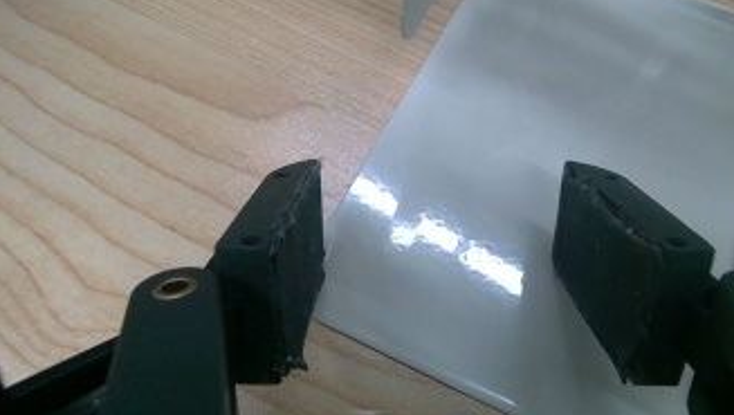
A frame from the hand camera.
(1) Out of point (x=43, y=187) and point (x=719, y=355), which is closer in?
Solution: point (x=719, y=355)
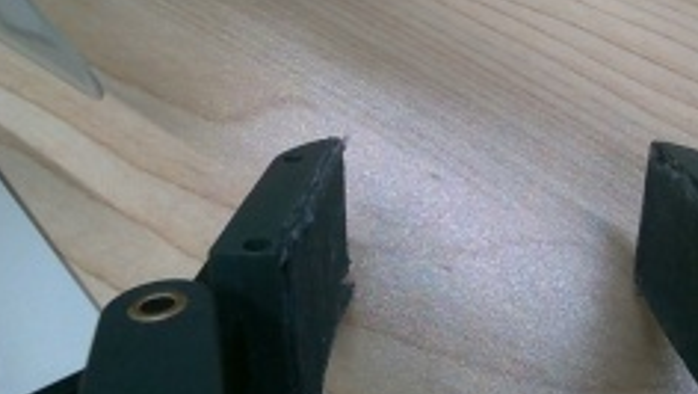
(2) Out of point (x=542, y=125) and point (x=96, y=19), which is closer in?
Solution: point (x=542, y=125)
